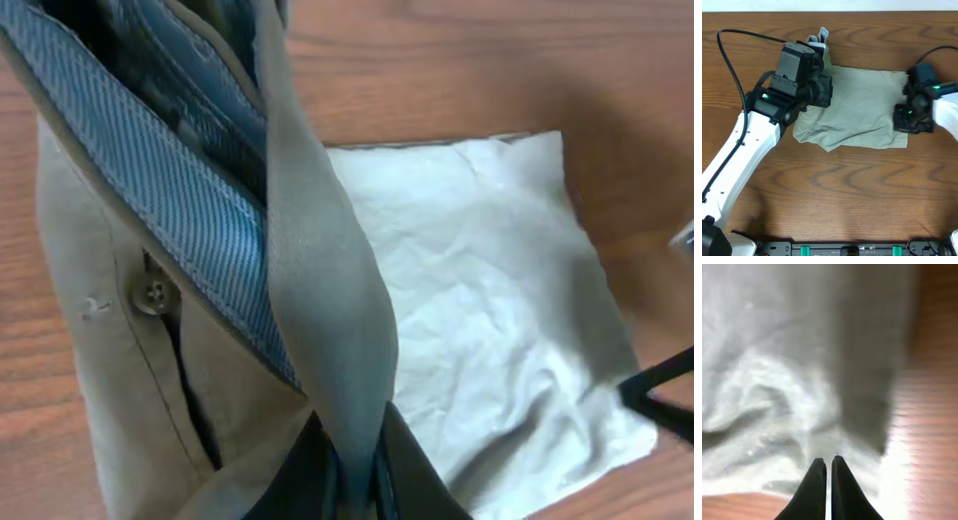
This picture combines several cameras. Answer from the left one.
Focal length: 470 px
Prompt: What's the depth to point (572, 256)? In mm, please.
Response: Roughly 352 mm.

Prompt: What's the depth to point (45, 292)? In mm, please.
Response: Roughly 268 mm.

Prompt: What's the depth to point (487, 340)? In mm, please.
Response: Roughly 319 mm.

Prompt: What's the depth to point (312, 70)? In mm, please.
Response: Roughly 347 mm.

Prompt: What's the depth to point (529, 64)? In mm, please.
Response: Roughly 398 mm.

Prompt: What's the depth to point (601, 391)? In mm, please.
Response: Roughly 326 mm.

